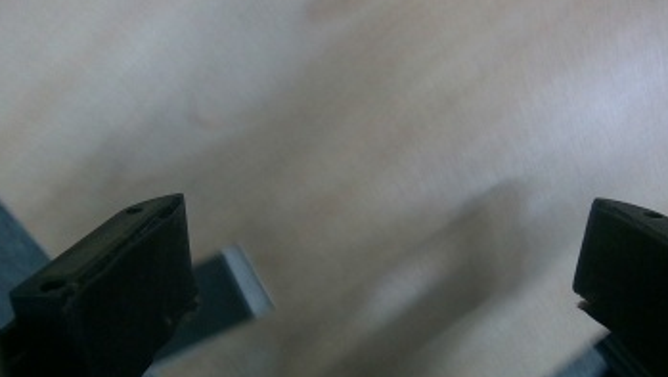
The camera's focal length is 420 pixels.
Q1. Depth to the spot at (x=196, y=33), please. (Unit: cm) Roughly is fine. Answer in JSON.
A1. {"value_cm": 11}

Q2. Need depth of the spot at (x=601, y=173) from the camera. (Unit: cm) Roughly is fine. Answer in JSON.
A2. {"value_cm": 11}

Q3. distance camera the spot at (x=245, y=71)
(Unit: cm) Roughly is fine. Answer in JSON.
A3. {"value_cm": 11}

